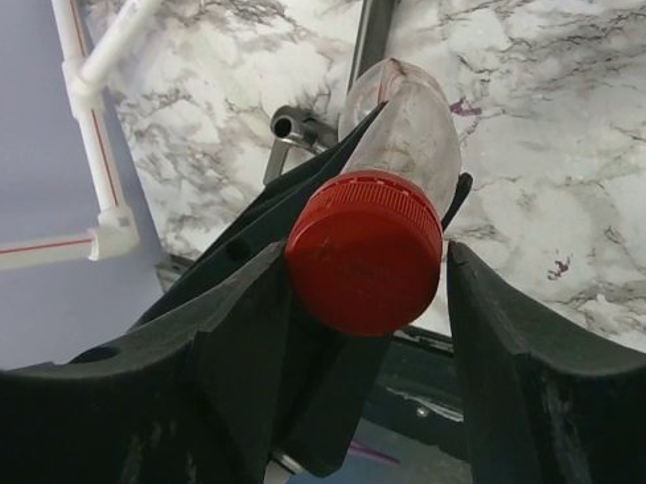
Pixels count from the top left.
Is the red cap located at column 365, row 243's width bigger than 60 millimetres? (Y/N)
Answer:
N
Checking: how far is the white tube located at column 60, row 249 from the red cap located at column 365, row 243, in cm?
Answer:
49.1 centimetres
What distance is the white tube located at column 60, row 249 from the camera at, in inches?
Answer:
19.6 inches
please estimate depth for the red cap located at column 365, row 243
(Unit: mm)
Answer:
124 millimetres
